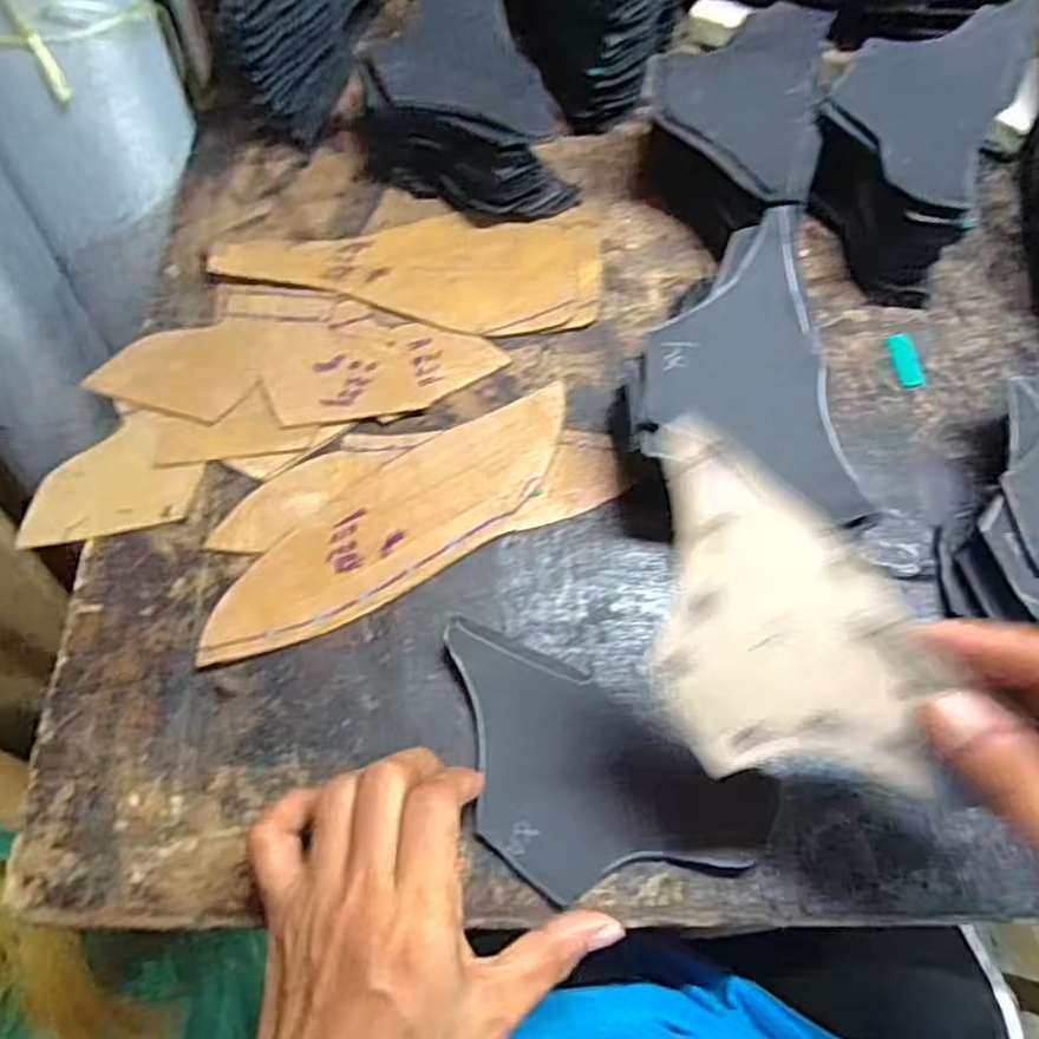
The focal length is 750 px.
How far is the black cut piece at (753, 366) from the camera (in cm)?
32.0
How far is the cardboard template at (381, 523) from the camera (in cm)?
36.4
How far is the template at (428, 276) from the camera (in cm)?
42.7
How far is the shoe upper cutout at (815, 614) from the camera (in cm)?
24.1
